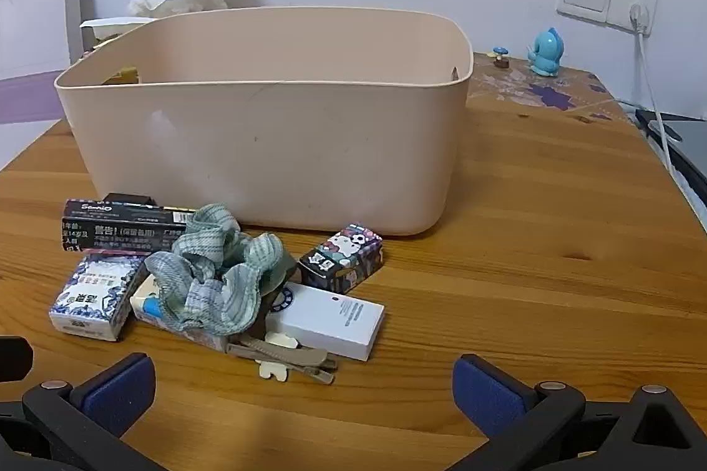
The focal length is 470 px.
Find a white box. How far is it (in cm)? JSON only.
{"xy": [336, 323], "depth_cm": 24.9}
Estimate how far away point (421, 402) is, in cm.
22.5
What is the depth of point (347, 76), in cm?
43.1
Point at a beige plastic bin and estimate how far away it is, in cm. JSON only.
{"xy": [304, 117], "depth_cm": 25.5}
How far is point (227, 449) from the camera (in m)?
0.209
